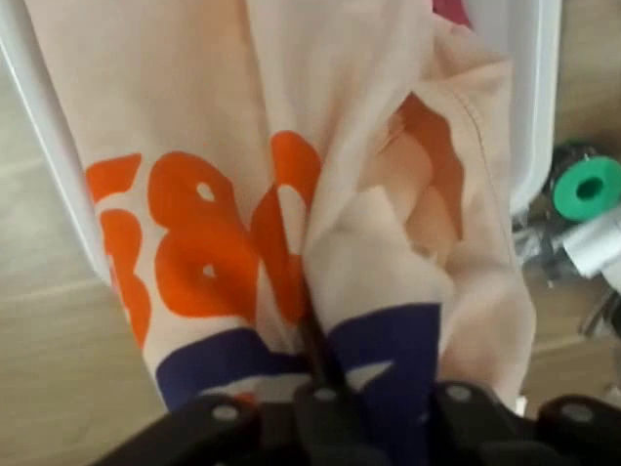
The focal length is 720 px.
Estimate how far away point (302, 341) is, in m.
0.155
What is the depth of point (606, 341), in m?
0.619
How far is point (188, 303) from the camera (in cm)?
15.7
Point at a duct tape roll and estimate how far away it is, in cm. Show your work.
Pixel: (590, 176)
Endpoints: (579, 220), (595, 149)
Span in the image = √((595 − 579)² + (220 − 149)²) = 73 px
Real span ≈ 5.2 cm
Depth = focal length × real span / span in the image = 720 × 5.2 / 73 = 51.3 cm
